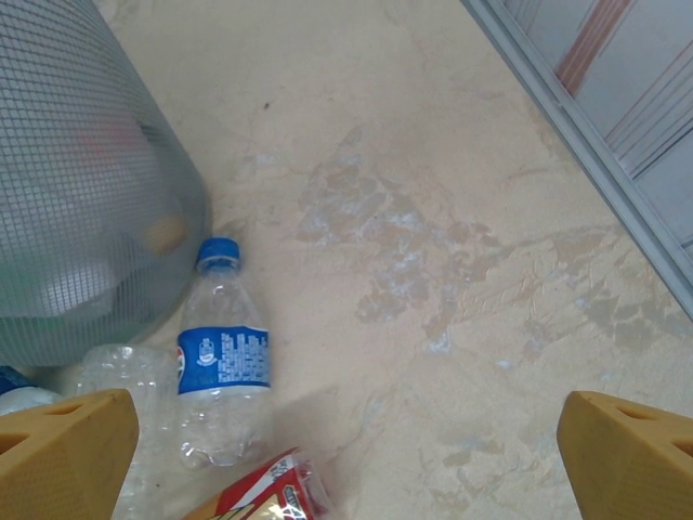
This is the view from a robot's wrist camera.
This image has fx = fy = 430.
Q1. Which would take less wrapping paper to cover completely, the blue cap located at [222, 249] or the blue-labelled bottle located at [224, 411]?
A1. the blue cap

Q2. Suppose I mirror this picture across its vertical axis. Would the blue cap located at [222, 249] then appear on the right or left?
A2. right

Q3. Which of the blue-labelled bottle located at [224, 411] or the blue cap located at [222, 249] would throw a shadow covering less area if both stood equally far from a single light?
A3. the blue cap

Q4. Compared with the blue cap located at [222, 249], does the blue-labelled bottle located at [224, 411] have more room between it and the photo's bottom edge?
A4. no

